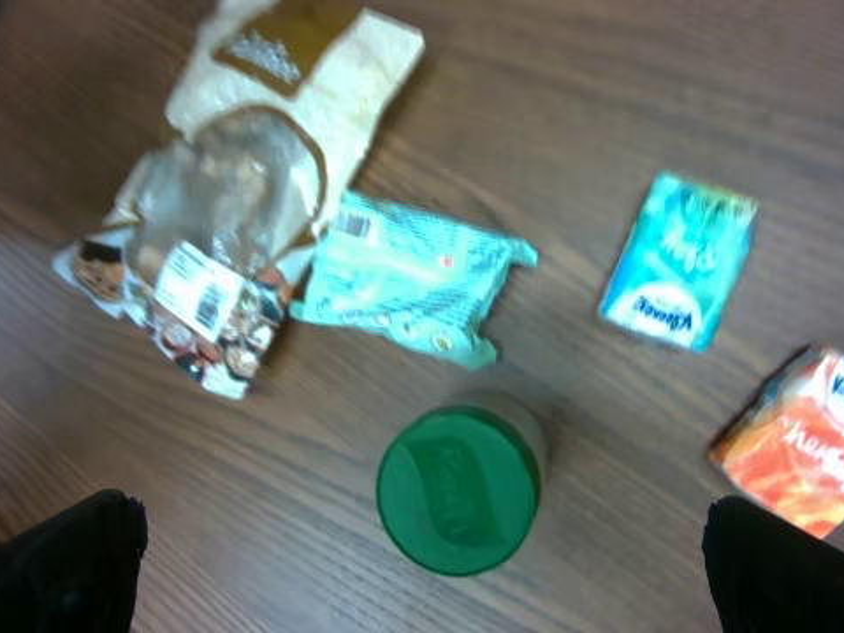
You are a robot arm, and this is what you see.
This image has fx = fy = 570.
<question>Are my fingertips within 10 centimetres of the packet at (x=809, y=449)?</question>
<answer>no</answer>
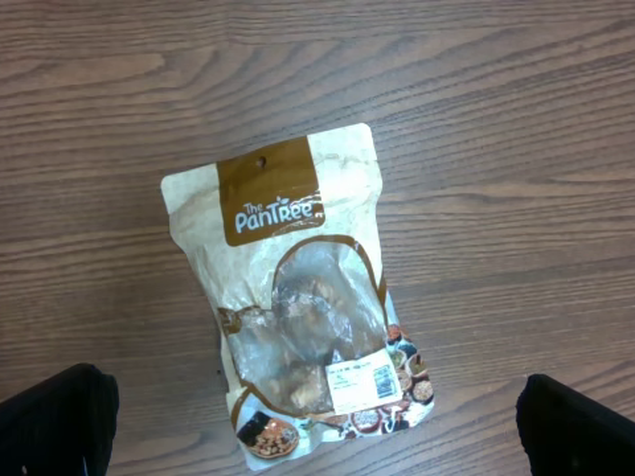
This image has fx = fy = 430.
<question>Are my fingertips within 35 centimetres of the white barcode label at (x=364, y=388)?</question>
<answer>yes</answer>
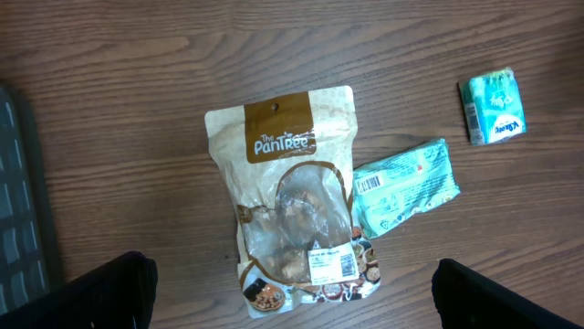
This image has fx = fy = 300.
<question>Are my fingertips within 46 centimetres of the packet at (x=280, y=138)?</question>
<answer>yes</answer>
